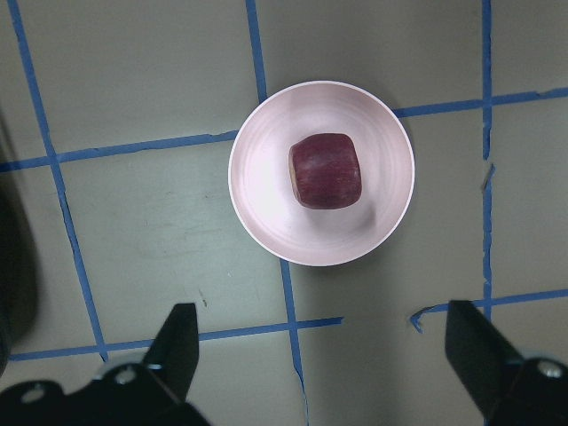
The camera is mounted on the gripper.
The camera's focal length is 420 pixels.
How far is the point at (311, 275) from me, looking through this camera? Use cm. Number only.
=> 49
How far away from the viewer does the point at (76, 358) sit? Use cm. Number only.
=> 51
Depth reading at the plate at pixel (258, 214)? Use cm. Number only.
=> 45
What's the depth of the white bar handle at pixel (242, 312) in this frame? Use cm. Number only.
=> not found
